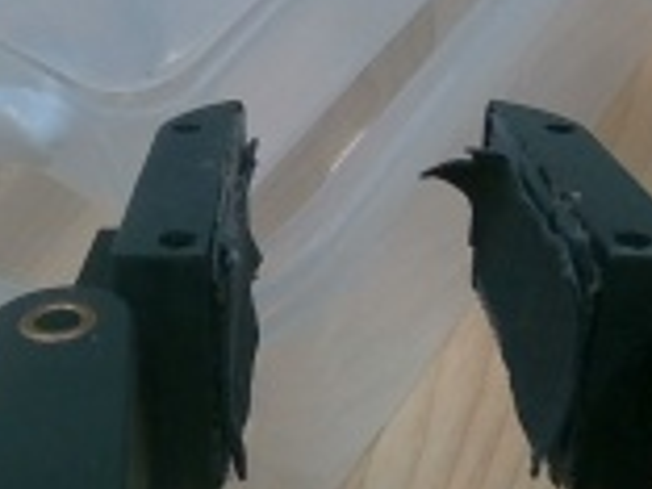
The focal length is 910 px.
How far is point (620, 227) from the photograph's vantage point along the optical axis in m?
0.082

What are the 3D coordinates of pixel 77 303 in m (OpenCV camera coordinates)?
(-0.021, 0.005, 0.077)

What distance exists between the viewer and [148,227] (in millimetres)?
83

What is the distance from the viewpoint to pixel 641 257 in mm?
77

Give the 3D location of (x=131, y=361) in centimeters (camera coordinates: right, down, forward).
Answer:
(-1.5, 0.9, 7.2)

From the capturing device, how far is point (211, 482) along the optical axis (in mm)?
85

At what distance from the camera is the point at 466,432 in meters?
0.208

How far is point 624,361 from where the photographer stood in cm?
8.0

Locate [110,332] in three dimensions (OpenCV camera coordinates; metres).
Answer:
(-0.017, 0.007, 0.074)

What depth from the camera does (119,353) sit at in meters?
0.071

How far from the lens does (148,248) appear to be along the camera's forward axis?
0.260ft

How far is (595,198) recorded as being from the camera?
0.286 feet
